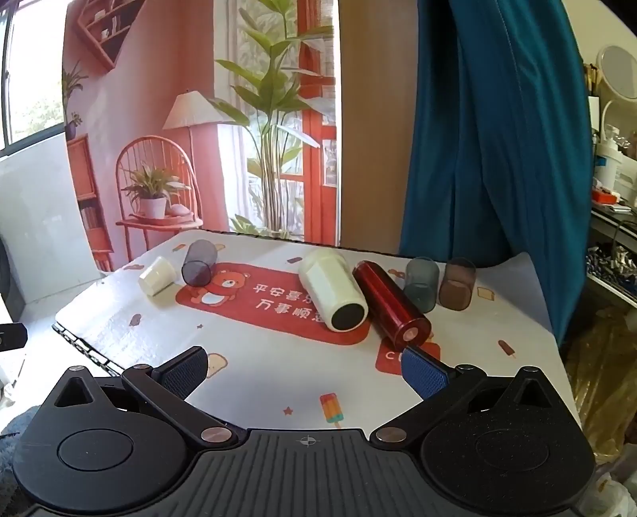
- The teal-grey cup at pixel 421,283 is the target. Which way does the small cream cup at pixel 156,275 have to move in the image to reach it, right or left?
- Right
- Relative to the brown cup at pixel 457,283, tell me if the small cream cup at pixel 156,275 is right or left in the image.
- Left
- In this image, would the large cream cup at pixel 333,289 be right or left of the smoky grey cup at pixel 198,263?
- Right
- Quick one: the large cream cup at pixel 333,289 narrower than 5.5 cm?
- No
